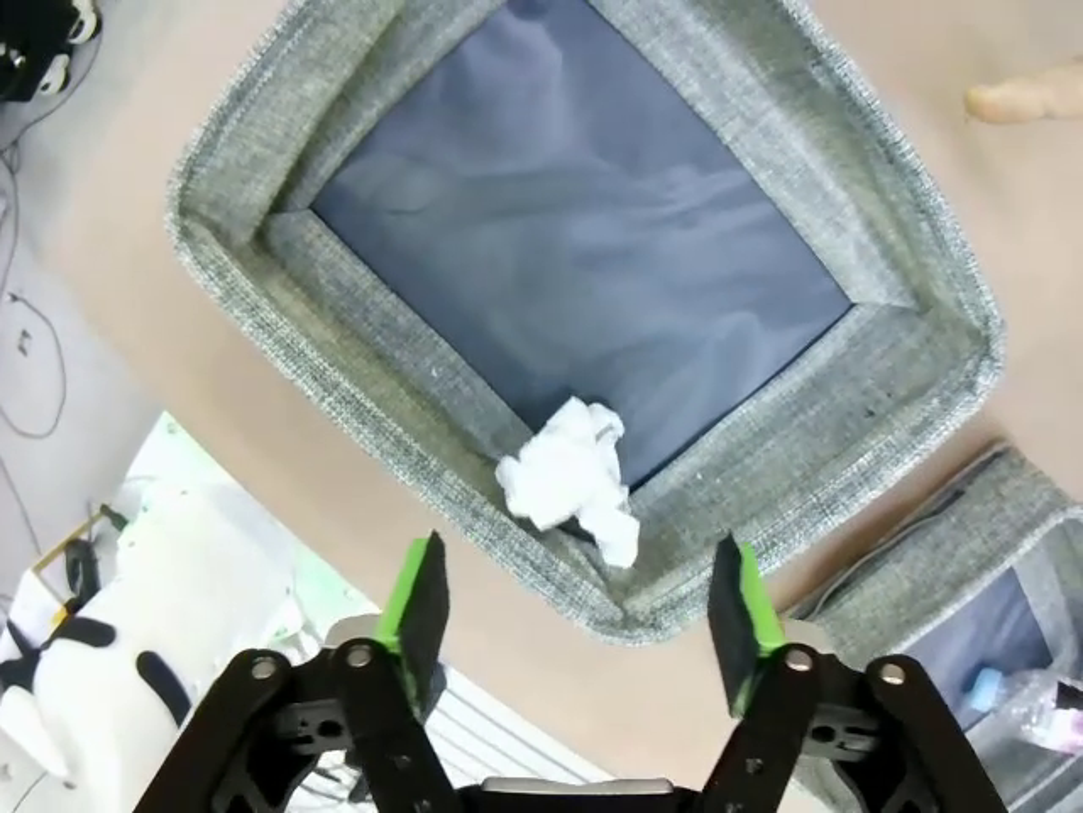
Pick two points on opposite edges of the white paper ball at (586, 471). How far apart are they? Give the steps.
True span ≈ 5.7 cm
Endpoints: (559, 524), (617, 415)
Span in the image = √((617 - 559)² + (524 - 415)²) = 123 px
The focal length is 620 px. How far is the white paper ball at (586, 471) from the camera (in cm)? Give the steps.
Distance = focal length × true span / span in the image = 620 × 5.7 / 123 = 28.7 cm
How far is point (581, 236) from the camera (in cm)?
26.6
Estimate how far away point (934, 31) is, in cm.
22.4
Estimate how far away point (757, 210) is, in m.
0.26
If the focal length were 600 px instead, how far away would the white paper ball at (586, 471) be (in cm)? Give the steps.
Distance = focal length × true span / span in the image = 600 × 5.7 / 123 = 27.8 cm
